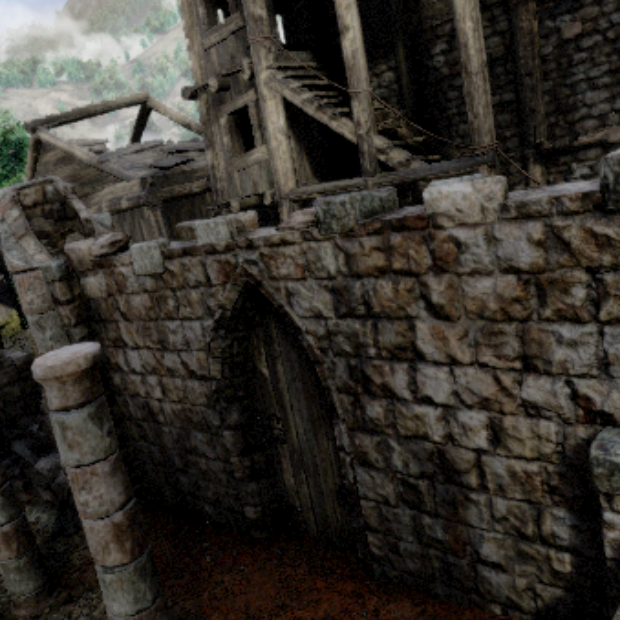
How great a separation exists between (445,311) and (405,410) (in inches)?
44.6

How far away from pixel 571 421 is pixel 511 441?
564 mm

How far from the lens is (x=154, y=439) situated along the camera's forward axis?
29.8 feet

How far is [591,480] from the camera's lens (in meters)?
4.51

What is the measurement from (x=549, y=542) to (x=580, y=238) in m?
2.69

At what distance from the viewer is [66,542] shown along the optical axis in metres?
9.36

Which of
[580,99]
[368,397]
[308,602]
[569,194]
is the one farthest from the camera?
[580,99]

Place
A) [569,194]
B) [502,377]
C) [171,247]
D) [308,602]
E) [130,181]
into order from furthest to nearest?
[130,181] → [171,247] → [308,602] → [502,377] → [569,194]

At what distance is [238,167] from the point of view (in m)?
14.6

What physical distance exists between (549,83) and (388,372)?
8.88 m

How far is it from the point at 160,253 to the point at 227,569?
4.28m

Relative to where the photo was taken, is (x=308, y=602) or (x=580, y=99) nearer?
(x=308, y=602)

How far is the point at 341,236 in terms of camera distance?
19.0 feet

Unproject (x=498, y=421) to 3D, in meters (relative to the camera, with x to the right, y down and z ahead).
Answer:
(1.65, 1.01, 5.22)

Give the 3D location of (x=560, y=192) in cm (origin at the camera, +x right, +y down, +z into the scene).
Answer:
(185, -84, 460)

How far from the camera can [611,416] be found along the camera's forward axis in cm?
463

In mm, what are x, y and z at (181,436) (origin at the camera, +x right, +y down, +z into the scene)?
(-1937, 1916, 8528)

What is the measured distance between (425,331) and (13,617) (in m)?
7.05

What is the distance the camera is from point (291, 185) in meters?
13.7

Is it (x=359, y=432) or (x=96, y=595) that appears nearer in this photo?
(x=359, y=432)

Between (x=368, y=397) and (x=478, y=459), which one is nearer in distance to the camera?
(x=478, y=459)

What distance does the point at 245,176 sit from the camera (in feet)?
48.0

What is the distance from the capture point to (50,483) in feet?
36.3
